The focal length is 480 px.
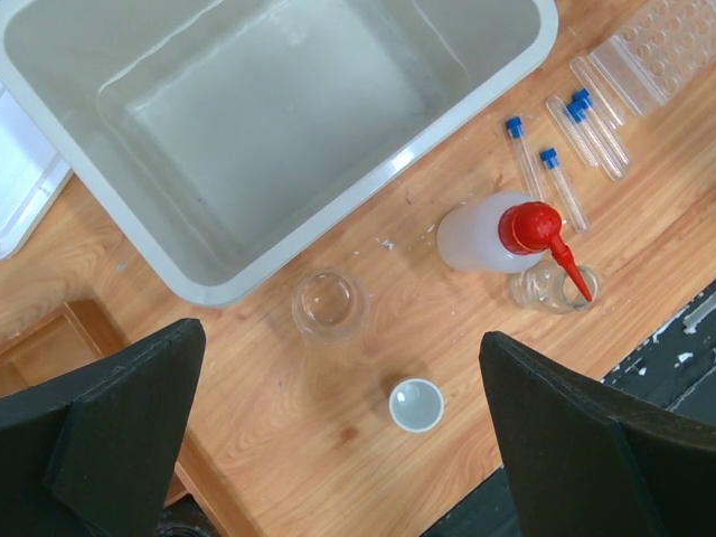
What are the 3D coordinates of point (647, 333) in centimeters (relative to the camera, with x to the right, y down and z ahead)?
(27.3, 6.2, 46.2)

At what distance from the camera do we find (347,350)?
43.1cm

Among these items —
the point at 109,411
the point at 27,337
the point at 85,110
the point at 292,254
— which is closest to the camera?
the point at 109,411

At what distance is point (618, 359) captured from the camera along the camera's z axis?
0.458 metres

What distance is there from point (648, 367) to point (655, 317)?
1.89 inches

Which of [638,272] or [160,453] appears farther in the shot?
[638,272]

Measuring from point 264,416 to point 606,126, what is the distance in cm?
41.1

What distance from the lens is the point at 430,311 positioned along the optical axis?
0.439 meters

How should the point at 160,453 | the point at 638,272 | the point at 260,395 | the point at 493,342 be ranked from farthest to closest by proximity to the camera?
the point at 638,272 > the point at 260,395 > the point at 493,342 > the point at 160,453

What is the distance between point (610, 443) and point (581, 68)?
1.523ft

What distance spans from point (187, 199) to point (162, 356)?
31.5 cm

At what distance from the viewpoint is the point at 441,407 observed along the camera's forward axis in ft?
1.316

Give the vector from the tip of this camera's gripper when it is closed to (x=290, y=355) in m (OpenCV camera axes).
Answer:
(-0.054, 0.057, 0.276)

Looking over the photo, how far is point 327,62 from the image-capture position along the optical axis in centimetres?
42.4

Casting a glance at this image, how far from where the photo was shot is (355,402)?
1.416ft

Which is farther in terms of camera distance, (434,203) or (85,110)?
(434,203)

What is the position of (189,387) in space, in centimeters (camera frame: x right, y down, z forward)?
(-4.8, 3.4, 13.7)

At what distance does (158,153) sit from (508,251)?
0.967 feet

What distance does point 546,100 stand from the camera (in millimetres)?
451

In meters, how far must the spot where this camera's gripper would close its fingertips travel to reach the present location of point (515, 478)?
0.062

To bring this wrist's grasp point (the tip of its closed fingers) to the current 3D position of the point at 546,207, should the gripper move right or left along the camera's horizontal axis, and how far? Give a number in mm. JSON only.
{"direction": "right", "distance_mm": 121}

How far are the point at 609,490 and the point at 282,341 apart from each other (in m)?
0.364

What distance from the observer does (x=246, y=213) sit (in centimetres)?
41.7

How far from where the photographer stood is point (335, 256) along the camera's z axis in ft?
1.408

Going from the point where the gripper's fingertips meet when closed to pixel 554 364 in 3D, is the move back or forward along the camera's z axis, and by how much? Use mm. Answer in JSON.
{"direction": "back", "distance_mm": 35}

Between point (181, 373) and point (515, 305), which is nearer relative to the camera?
point (181, 373)

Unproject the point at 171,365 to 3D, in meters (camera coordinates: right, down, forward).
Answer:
(-0.048, 0.025, 0.121)
